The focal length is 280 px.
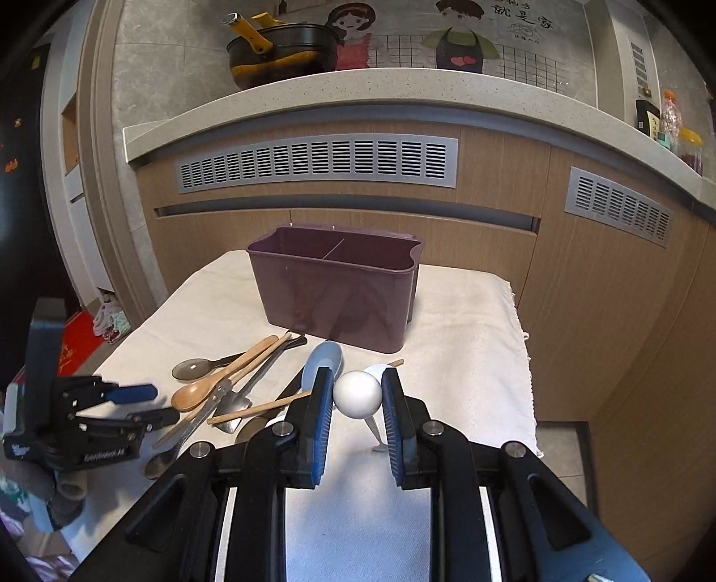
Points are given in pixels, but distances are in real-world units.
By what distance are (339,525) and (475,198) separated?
1.433ft

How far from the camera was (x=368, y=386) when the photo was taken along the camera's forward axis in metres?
0.111

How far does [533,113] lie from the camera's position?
252 millimetres

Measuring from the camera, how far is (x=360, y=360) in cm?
28.7

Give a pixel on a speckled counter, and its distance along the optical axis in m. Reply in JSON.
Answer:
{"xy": [358, 85], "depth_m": 0.304}

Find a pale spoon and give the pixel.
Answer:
(378, 369)

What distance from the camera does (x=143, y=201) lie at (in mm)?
555

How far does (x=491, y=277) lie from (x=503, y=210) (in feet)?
0.364

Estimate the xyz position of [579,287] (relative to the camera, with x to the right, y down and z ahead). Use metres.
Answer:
(0.410, -0.030, 0.384)

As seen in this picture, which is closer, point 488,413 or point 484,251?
point 488,413

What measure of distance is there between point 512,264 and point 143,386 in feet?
1.767

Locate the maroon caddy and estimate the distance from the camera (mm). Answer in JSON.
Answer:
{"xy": [336, 305], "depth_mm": 280}

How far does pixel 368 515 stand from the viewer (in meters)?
0.155

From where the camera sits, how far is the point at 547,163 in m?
0.302

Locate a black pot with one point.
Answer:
(282, 49)

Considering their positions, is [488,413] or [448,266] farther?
[448,266]

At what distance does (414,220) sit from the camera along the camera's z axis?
1.389 feet

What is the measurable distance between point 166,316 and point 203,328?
96 mm

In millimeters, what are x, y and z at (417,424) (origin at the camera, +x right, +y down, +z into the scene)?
(19, 38, 79)

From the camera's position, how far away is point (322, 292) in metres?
0.276

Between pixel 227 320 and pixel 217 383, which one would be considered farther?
pixel 227 320
